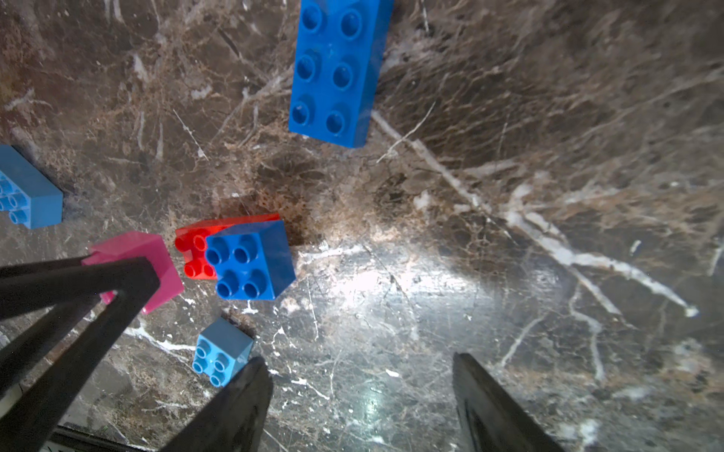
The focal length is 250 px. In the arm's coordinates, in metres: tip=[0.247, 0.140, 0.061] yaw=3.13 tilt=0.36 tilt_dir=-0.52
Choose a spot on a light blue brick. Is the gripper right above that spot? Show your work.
Light blue brick: at (221, 352)
Going straight down, the gripper lands at: (391, 292)
Gap right in the image ≈ -0.112 m
Gap up in the image ≈ -0.053 m
Image right, in the arm's axes = (cos(yaw), sin(yaw)) = (cos(3.13), sin(3.13)) = (-1.000, 0.012)
Image up, in the arm's axes = (-sin(yaw), cos(yaw)) = (-0.012, -1.000)
Move = gap right × image right + gap up × image up = -0.112 × (-1.000, 0.012) + (-0.053) × (-0.012, -1.000) = (0.113, 0.052) m
New position = tip + move = (0.247, 0.140) + (0.113, 0.052) = (0.360, 0.192) m
Length of the move = √(0.113² + 0.052²) = 0.124 m
Lined up (within 0.02 m)? 0.124 ≥ 0.02, so no
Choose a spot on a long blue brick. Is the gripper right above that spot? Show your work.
Long blue brick: at (337, 71)
Going straight down, the gripper lands at: (391, 292)
Gap right in the image ≈ -0.021 m
Gap up in the image ≈ 0.101 m
Image right, in the arm's axes = (cos(yaw), sin(yaw)) = (cos(3.13), sin(3.13)) = (-1.000, 0.012)
Image up, in the arm's axes = (-sin(yaw), cos(yaw)) = (-0.012, -1.000)
Move = gap right × image right + gap up × image up = -0.021 × (-1.000, 0.012) + 0.101 × (-0.012, -1.000) = (0.020, -0.101) m
New position = tip + move = (0.247, 0.140) + (0.020, -0.101) = (0.267, 0.039) m
Length of the move = √(0.020² + (-0.101)²) = 0.103 m
Lined up (within 0.02 m)? 0.103 ≥ 0.02, so no
